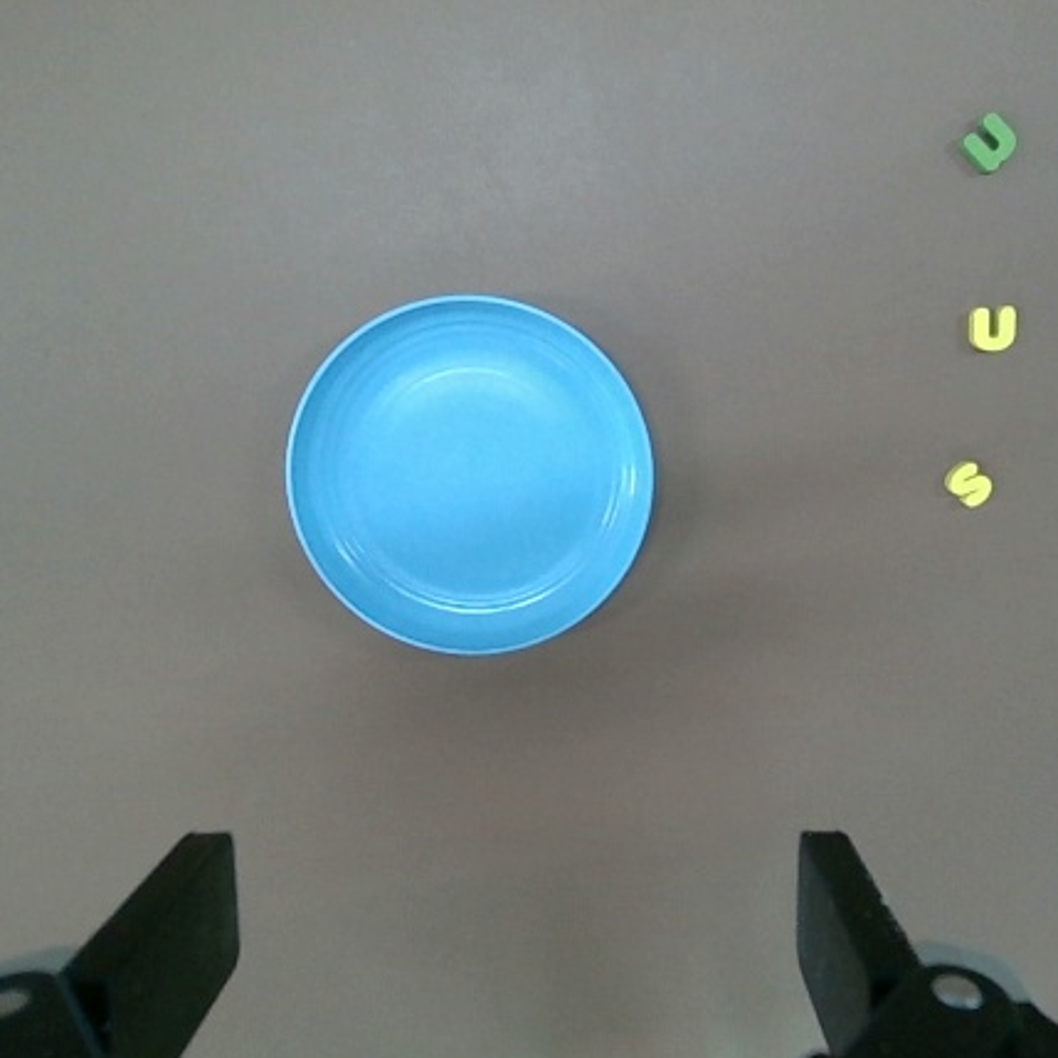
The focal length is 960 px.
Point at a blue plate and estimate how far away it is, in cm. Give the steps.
Pixel: (469, 462)
Edges: (287, 474), (652, 474)
Size in the image = 652 - 287 = 365 px
Physical size ~ 19.7 cm
Distance = focal length * physical size / size in the image = 960 * 19.7 / 365 = 51.8 cm
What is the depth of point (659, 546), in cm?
55.1
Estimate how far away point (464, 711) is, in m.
0.569
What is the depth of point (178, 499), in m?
0.539
